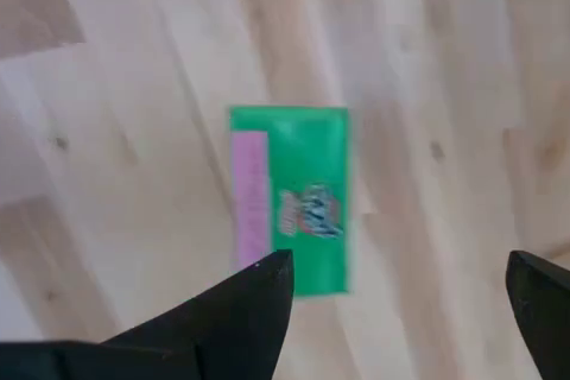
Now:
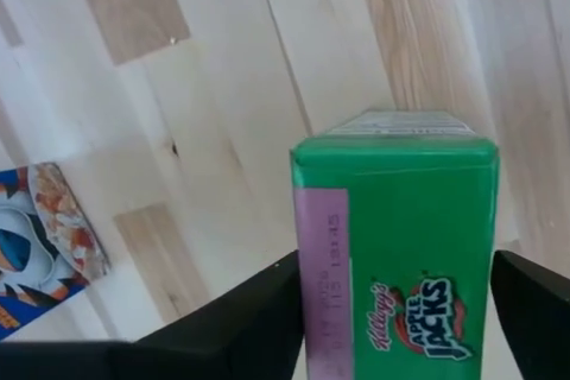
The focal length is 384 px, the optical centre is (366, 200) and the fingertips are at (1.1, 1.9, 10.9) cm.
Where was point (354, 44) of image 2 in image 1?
[239, 56]
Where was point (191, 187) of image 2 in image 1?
[80, 180]
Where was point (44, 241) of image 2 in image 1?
out of view
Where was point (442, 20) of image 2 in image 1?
[307, 48]
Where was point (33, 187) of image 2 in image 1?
out of view
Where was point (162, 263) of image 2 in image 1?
[39, 260]
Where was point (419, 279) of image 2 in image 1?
[309, 185]
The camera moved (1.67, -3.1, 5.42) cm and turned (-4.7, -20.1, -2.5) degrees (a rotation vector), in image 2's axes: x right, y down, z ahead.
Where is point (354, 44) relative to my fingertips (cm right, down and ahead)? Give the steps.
Same point in image 1: (239, 56)
Lens distortion: small
With the camera's turn undone = (239, 56) rotated by (4.7, 20.1, 2.5) degrees = (383, 24)
Parallax in x = 383 − 354 = 29 px
Pixels from centre = 383 − 366 = 17 px
Depth = (focal length × move right − pixels from centre × move ahead) ÷ parallax = (384 × 1.67 − 17 × 5.42) ÷ 29 = (641.28 − 92.14) ÷ 29 = 549.14 ÷ 29 = 18.9 cm
Right of the camera = (x − centre x) × depth ÷ focal length = (354 − 366) × 18.9 ÷ 384 = -0.6 cm
Down from the camera = (y − centre y) × depth ÷ focal length = (44 − 200) × 18.9 ÷ 384 = -7.7 cm
From the fingertips = (right, down, depth) − fingertips = (-0.6, -7.7, 18.9) − (1.1, 1.9, 10.9) = (-1.7, -9.6, 8.0) cm
Would the fingertips close on that exact spot? no
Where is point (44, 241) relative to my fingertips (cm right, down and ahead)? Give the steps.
Same point in image 1: out of view, so can't triangulate
Estimated depth ≈ 19.8 cm
Right of the camera ≈ -16.9 cm
Down from the camera ≈ 2.2 cm
From the fingertips = (right, down, depth) − fingertips = (-16.9, 2.2, 19.8) − (1.1, 1.9, 10.9) = (-18.0, 0.3, 8.9) cm
Would the fingertips close on that exact spot? no
